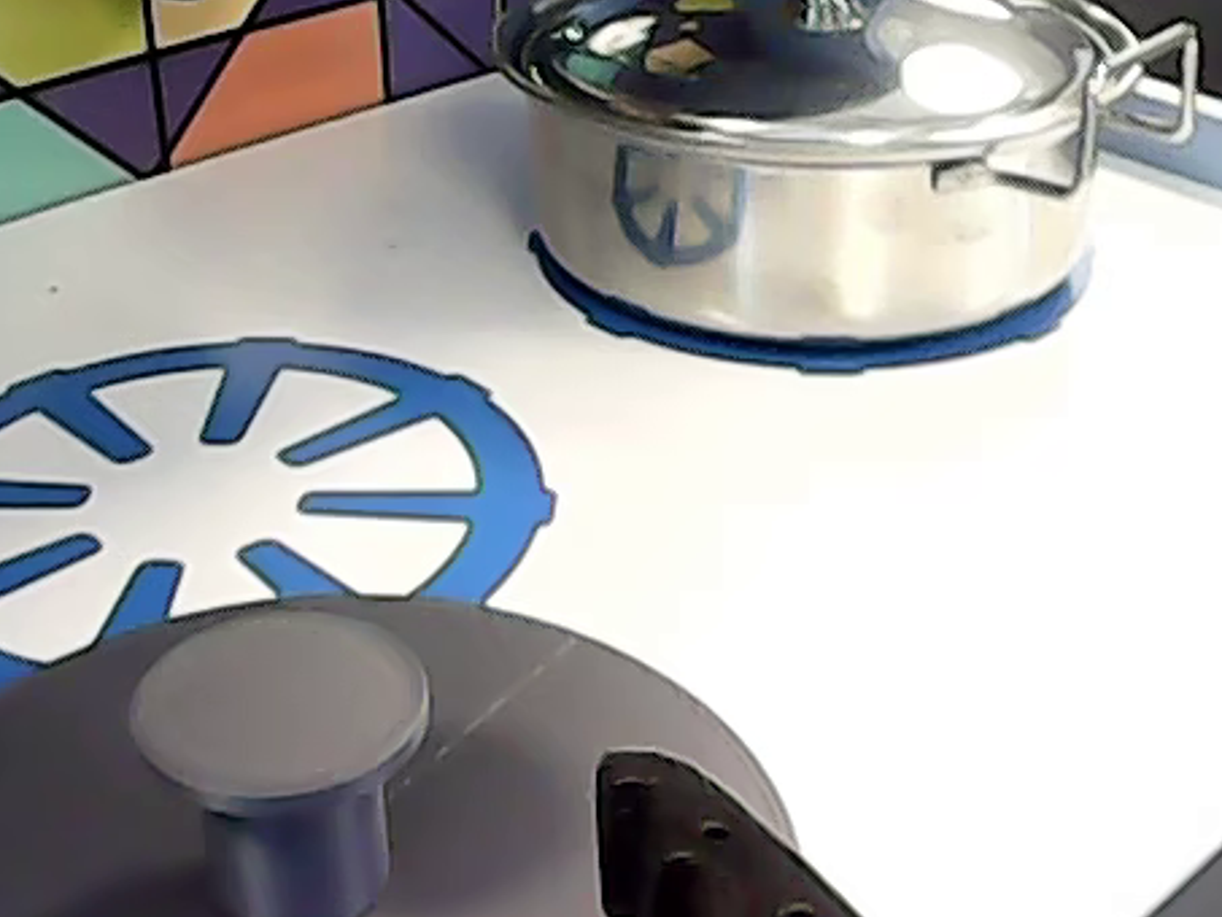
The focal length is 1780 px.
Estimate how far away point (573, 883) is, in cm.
17.0
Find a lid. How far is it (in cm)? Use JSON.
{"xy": [805, 55], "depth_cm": 27.8}
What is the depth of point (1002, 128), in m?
0.25
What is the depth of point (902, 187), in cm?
25.4
